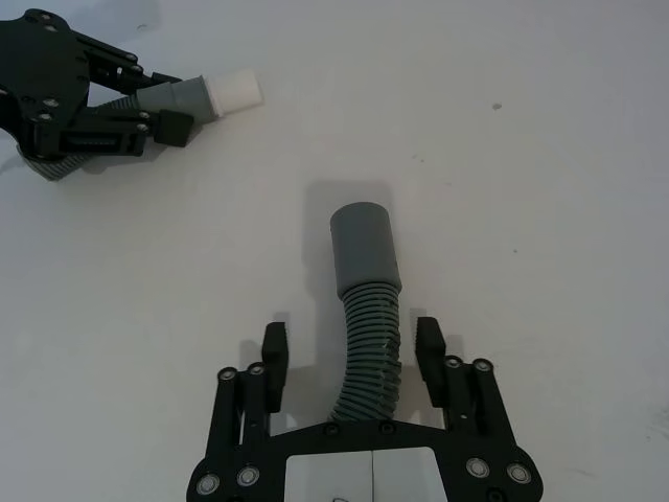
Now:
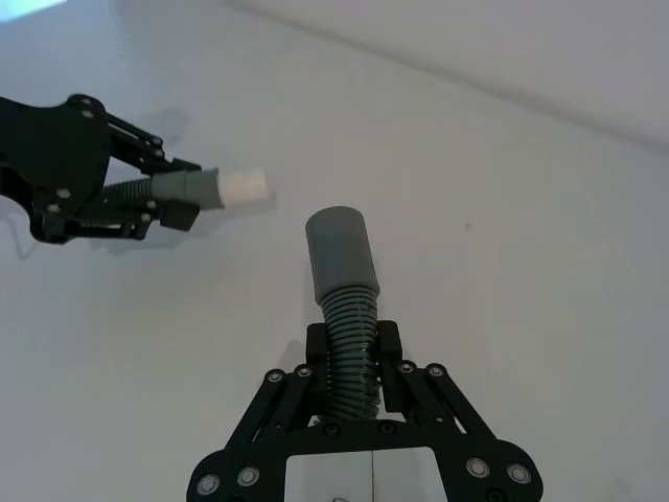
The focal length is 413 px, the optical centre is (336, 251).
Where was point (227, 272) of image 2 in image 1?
[220, 182]
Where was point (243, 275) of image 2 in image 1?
[238, 185]
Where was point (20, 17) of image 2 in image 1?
out of view
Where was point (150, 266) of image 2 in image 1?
[135, 177]
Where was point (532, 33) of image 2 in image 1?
out of view
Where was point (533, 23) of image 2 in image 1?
out of view
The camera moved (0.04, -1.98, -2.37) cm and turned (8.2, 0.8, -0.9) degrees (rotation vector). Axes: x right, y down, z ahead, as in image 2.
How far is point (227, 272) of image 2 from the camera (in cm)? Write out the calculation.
Same point in image 1: (220, 182)
Lens distortion: small
Corrected for the turn = (220, 182) rotated by (-8.2, -0.8, 0.9) degrees = (216, 240)
Shift in y = 240 − 272 = -32 px
Pixels from centre = 240 − 251 = -11 px
Depth = (focal length × move down − pixels from centre × move ahead) ÷ shift = (413 × (-1.98) − (-11) × (-2.37)) ÷ (-32) = (-817.74 − 26.07) ÷ (-32) = -843.81 ÷ (-32) = 26.4 cm
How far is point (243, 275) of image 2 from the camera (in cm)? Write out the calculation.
Same point in image 1: (238, 185)
Lens distortion: small
Corrected for the turn = (238, 185) rotated by (-8.2, -0.8, 0.9) degrees = (234, 243)
Shift in y = 243 − 275 = -32 px
Pixels from centre = 243 − 251 = -8 px
Depth = (focal length × move down − pixels from centre × move ahead) ÷ shift = (413 × (-1.98) − (-8) × (-2.37)) ÷ (-32) = (-817.74 − 18.96) ÷ (-32) = -836.7 ÷ (-32) = 26.1 cm
